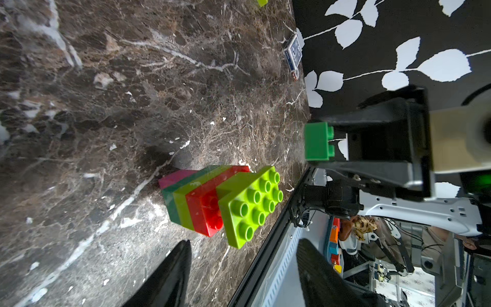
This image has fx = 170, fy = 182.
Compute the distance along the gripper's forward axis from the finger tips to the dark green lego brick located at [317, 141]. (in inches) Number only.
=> 3.0
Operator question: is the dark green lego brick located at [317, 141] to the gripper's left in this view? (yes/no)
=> no
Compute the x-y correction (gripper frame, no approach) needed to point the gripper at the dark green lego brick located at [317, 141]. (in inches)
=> right by 2.7 / up by 1.0
